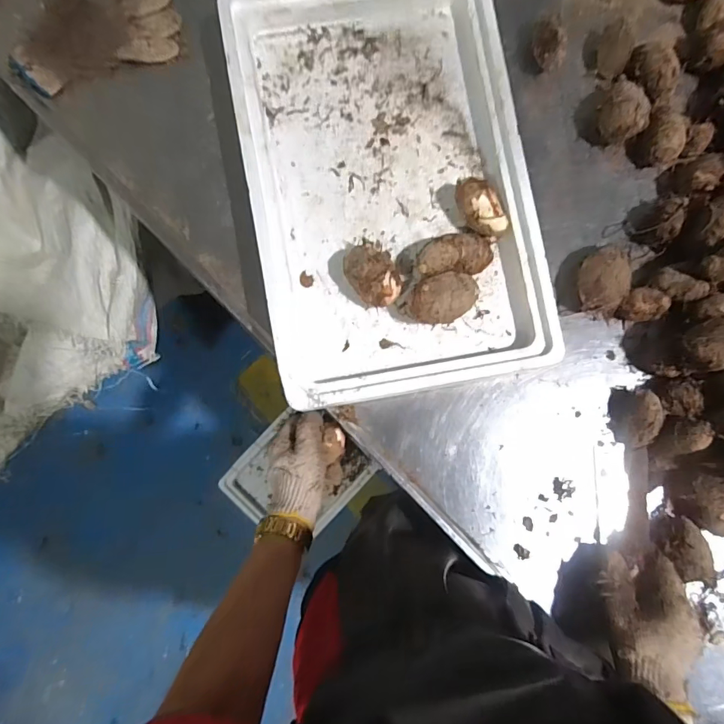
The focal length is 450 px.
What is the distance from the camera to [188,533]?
125.7 cm

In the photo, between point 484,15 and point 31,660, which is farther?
point 31,660

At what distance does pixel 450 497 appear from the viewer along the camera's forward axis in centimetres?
48.4

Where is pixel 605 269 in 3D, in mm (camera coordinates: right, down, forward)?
(260, -97, 467)

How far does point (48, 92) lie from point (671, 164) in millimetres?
725

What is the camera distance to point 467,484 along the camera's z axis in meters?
0.488

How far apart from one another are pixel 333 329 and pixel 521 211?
24.0 cm

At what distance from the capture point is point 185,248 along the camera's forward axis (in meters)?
0.537

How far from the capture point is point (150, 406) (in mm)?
1282

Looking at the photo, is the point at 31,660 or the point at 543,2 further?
the point at 31,660

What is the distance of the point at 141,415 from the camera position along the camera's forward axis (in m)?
1.276

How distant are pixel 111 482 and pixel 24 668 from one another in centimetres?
54.6

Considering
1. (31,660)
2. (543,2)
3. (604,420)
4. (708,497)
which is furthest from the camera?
(31,660)

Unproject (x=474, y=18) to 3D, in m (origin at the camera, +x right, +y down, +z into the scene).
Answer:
(0.127, -0.376, 0.519)

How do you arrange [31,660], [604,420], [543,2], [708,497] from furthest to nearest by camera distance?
1. [31,660]
2. [543,2]
3. [604,420]
4. [708,497]

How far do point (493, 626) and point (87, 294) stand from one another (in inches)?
28.54

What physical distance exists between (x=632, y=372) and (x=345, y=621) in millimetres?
409

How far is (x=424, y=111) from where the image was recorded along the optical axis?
53.5 centimetres

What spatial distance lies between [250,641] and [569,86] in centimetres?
68.7

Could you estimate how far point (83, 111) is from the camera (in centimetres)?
56.4

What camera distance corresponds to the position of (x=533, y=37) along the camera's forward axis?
54.2cm

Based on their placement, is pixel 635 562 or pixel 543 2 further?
pixel 543 2

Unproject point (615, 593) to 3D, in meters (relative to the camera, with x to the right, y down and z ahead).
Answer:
(0.254, 0.232, 0.412)
